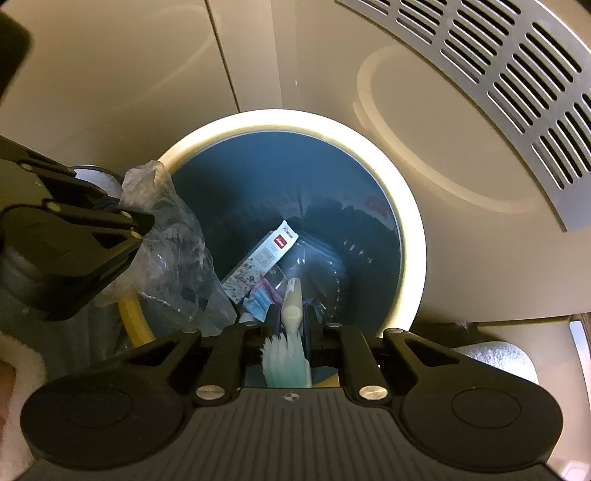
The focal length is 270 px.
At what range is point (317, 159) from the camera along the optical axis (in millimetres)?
285

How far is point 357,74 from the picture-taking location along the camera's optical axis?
0.672ft

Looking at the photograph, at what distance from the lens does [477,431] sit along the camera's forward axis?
1.45 inches

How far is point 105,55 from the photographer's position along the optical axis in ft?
0.536

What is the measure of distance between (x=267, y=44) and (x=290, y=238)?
12.09 inches

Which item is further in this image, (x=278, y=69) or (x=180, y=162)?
(x=278, y=69)

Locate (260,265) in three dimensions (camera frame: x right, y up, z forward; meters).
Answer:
(-0.055, -0.031, 0.447)

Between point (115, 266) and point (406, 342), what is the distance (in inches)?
4.66

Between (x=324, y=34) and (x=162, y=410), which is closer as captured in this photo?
(x=162, y=410)

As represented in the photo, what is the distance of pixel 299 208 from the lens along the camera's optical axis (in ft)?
1.352

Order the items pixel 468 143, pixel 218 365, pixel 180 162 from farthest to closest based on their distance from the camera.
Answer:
pixel 180 162 > pixel 468 143 > pixel 218 365

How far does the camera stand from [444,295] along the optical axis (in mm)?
296

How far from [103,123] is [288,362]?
0.306 m

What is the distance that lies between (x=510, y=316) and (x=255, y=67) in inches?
15.72

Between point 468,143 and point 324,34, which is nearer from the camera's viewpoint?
point 468,143

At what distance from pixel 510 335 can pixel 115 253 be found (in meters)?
0.321

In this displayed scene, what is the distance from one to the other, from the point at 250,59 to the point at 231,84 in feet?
0.138

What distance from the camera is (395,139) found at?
8.81 inches

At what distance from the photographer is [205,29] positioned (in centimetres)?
20.9

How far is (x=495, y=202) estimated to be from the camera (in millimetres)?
156

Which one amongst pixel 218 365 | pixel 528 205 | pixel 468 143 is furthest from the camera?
pixel 468 143

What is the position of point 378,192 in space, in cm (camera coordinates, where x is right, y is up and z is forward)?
(7.8, 5.1, 24.9)

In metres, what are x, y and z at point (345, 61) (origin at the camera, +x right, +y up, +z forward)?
(0.045, 0.165, 0.203)
